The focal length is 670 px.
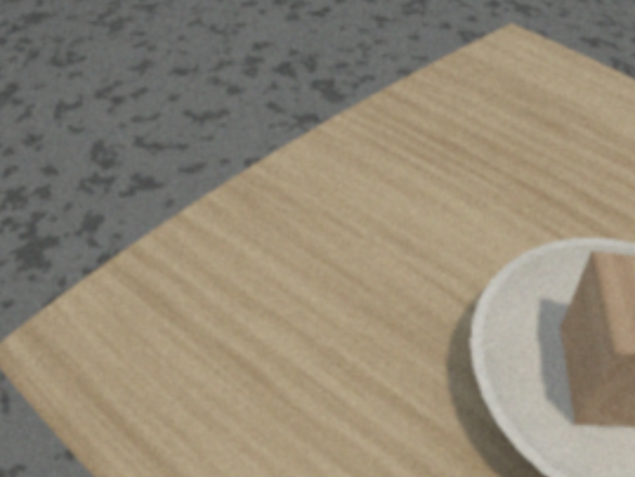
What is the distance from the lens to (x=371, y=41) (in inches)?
13.47

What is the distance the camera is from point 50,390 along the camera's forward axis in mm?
190

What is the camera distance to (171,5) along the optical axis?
38.3cm

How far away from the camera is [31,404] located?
0.19 meters

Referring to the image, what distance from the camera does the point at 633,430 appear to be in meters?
0.17

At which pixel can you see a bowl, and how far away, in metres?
(622, 454), 0.165 metres

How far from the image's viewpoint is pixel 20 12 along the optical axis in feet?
1.30

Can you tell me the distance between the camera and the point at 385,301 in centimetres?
21.2
